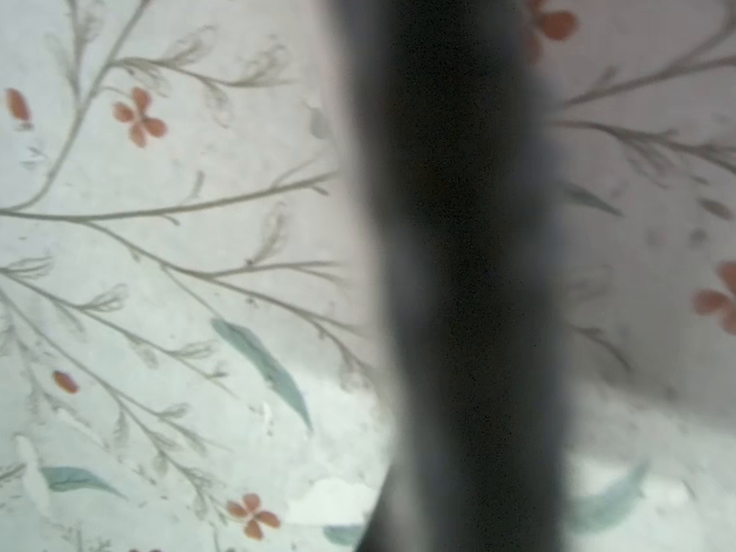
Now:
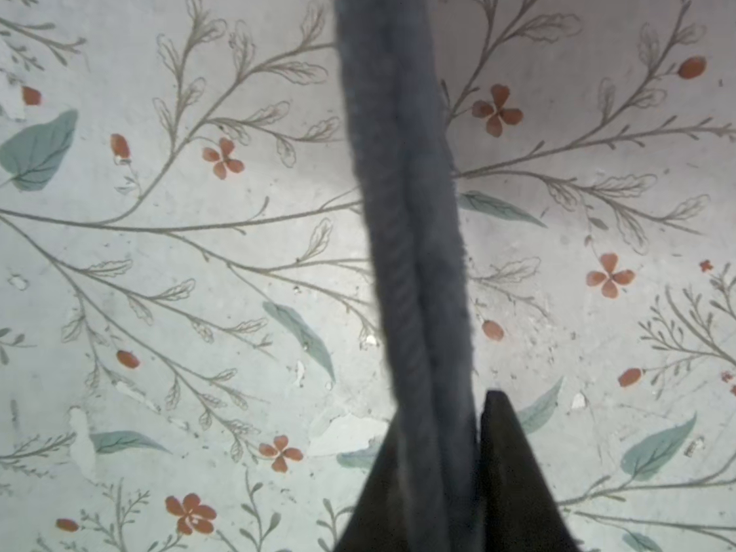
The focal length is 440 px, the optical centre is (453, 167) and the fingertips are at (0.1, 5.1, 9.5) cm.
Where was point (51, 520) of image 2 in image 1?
out of view
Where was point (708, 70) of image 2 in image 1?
out of view
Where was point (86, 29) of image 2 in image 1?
out of view
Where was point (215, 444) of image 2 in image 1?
[175, 495]
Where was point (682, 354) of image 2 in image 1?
out of view
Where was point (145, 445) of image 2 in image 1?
[99, 487]
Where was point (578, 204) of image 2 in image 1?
[679, 176]
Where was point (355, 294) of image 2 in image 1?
[330, 312]
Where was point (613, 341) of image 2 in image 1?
out of view
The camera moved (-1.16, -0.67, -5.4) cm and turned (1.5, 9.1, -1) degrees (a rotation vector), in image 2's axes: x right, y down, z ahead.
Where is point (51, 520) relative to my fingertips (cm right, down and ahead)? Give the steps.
Same point in image 1: out of view, so can't triangulate
Depth ≈ 17.3 cm
Right of the camera ≈ -15.9 cm
Down from the camera ≈ 13.0 cm
Offset = (right, down, depth) − fingertips = (-15.9, 13.0, 17.3) − (0.1, 5.1, 9.5) = (-16.0, 7.9, 7.8) cm
Would the fingertips close on that exact spot? no
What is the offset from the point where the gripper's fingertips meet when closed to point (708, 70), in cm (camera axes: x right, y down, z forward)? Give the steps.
Same point in image 1: out of view, so can't triangulate
Depth ≈ 13.2 cm
Right of the camera ≈ 7.7 cm
Down from the camera ≈ -2.7 cm
Offset = (right, down, depth) − fingertips = (7.7, -2.7, 13.2) − (0.1, 5.1, 9.5) = (7.6, -7.8, 3.7) cm
Would the fingertips close on that exact spot? no
